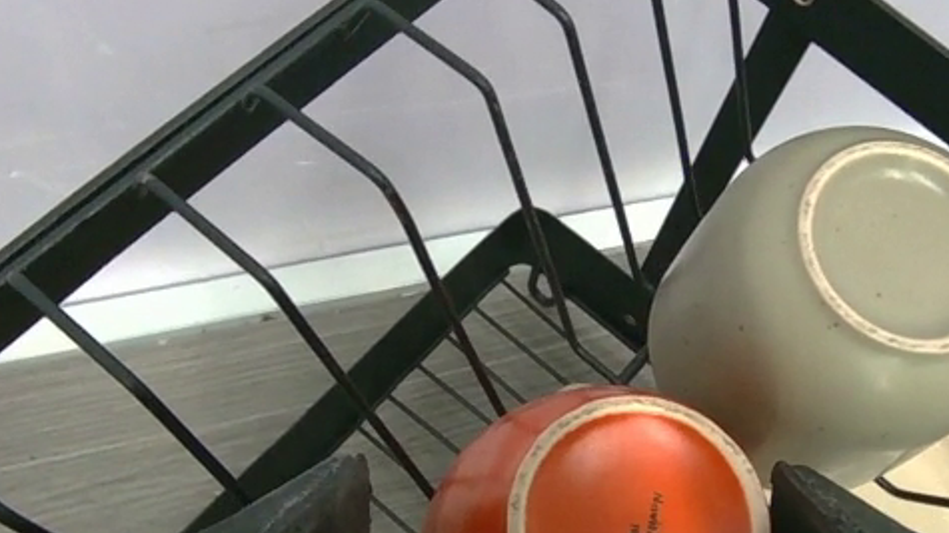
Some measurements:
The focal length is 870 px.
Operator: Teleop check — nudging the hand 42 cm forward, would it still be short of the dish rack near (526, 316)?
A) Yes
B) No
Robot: B
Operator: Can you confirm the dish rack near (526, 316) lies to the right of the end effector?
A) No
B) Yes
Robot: A
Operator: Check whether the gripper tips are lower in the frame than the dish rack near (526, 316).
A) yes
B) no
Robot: A
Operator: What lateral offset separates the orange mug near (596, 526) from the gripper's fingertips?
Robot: 0.5 cm right.
